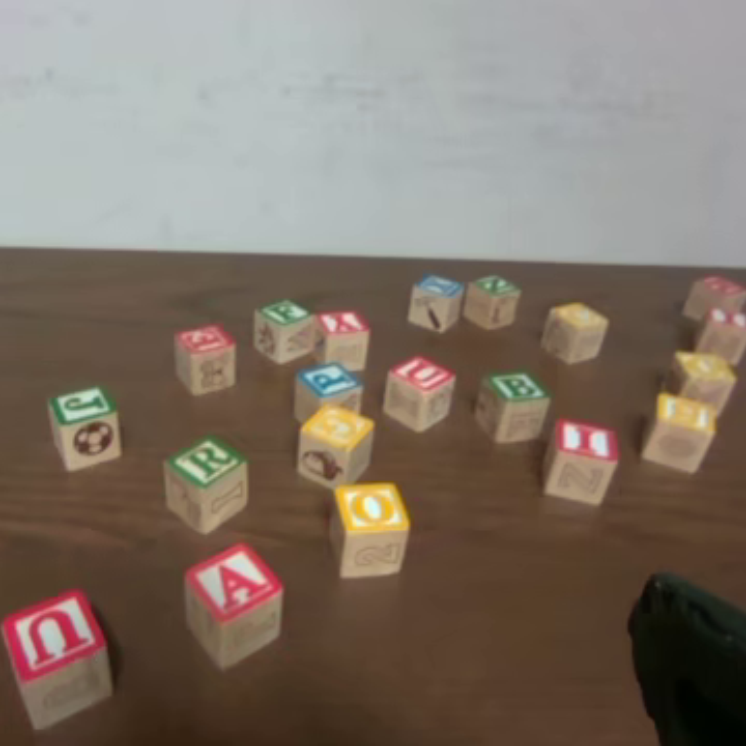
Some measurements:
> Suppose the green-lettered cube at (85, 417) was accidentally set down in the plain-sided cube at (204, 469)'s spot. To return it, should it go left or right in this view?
left
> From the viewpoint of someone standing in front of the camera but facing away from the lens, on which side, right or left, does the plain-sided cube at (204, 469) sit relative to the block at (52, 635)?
right
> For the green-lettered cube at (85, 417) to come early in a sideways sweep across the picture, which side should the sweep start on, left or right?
left
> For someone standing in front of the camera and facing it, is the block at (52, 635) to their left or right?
right
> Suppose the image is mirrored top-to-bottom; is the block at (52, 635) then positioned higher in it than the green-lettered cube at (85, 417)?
yes
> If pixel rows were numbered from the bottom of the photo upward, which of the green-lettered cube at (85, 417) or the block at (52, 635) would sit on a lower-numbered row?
the block
